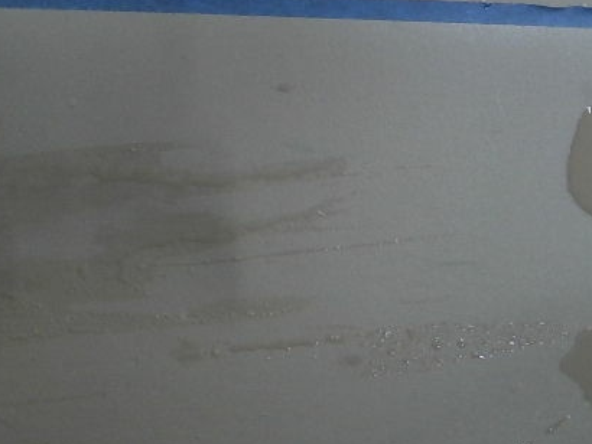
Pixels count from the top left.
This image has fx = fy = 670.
What distance separates point (553, 229) from point (97, 327)? [inches] No need to be exact. About 8 in.
How far is point (507, 52) located from point (137, 22)? [inches] No need to be exact. About 6 in.
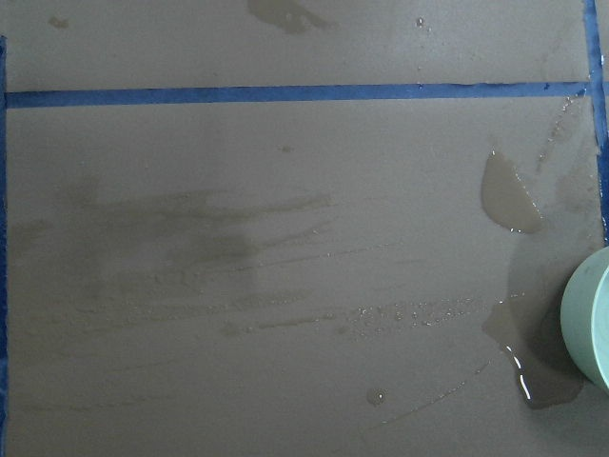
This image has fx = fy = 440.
What distance separates point (327, 320) from point (413, 391)? [inches] No need to be exact. About 3 in.
How far is point (150, 297) located from point (159, 177)? [inches] No need to be exact. About 3 in.
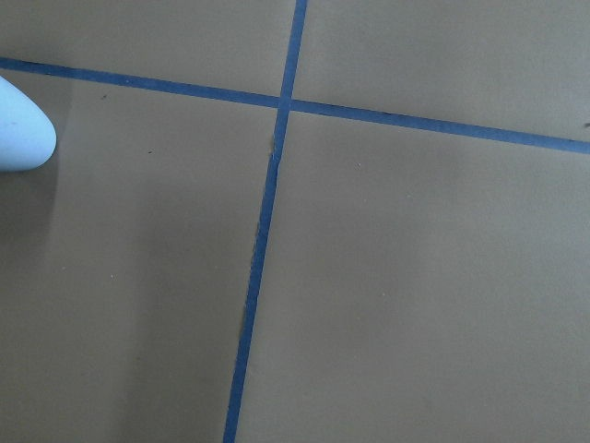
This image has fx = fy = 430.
What distance separates point (265, 365) from point (117, 124)? [inches] No need to be exact. About 10 in.
How far is point (477, 17) located from point (534, 367)? [inches] No need to be exact. About 12 in.
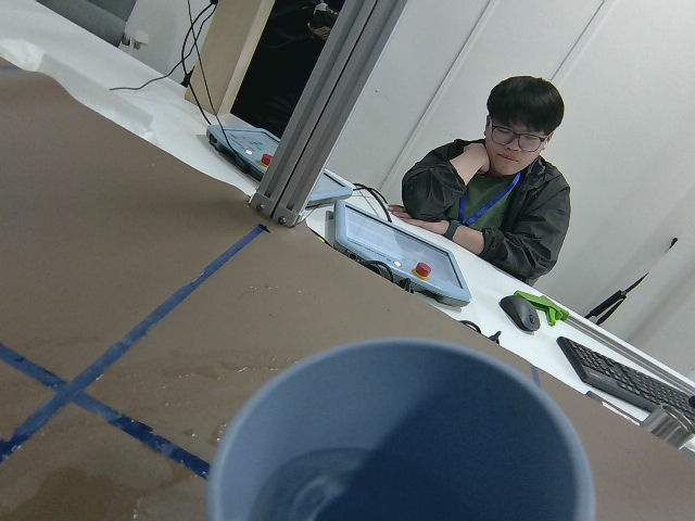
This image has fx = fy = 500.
What distance separates point (240, 33) from point (396, 216)? [inches] No need to be exact. About 23 in.
How far is point (247, 408) located from point (224, 288)? [inches] No need to be exact. About 11 in.
